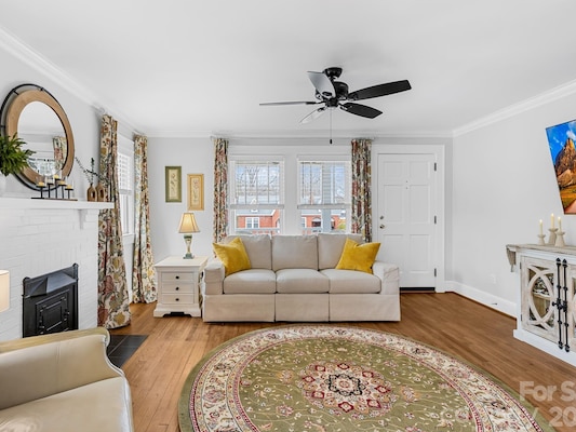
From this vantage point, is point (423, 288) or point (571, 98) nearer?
point (571, 98)

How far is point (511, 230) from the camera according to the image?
3.94 m

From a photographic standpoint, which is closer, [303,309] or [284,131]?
[303,309]

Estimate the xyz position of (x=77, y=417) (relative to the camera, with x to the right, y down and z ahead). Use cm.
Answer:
(-84, 80, 129)

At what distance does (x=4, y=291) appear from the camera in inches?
68.7

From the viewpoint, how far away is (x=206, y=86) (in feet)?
10.4

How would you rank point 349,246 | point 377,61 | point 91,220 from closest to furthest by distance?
point 377,61 → point 91,220 → point 349,246

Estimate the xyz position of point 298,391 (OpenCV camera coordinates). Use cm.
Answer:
(8, 122, 229)

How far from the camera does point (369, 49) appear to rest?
8.06ft

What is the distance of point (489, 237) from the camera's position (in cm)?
431

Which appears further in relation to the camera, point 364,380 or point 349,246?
point 349,246

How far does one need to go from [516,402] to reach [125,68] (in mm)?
3848

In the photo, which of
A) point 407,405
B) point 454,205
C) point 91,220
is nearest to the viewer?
point 407,405

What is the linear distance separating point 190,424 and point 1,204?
1740 mm

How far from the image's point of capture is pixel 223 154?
189 inches

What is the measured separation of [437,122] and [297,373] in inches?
148

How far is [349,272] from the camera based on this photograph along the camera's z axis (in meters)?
3.96

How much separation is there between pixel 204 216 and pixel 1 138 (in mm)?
2944

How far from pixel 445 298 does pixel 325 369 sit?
2870 mm

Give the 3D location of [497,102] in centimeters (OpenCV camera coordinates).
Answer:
(235, -128, 369)

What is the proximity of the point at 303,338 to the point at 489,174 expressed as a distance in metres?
3.20

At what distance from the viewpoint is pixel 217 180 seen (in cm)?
476

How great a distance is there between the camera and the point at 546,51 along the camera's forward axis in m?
2.53
